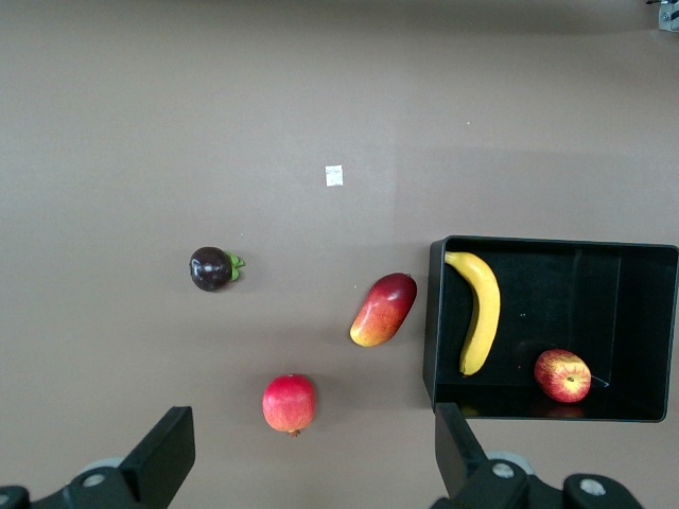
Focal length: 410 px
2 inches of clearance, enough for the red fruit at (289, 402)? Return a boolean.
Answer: False
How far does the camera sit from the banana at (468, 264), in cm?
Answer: Somewhere near 58.8 centimetres.
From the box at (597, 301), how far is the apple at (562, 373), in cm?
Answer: Best guess: 14.2 centimetres.
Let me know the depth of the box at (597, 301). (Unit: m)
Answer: It's 0.638 metres away.
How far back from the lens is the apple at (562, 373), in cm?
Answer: Estimated at 57.9 centimetres.
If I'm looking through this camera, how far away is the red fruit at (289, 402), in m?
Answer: It's 0.563 metres away.
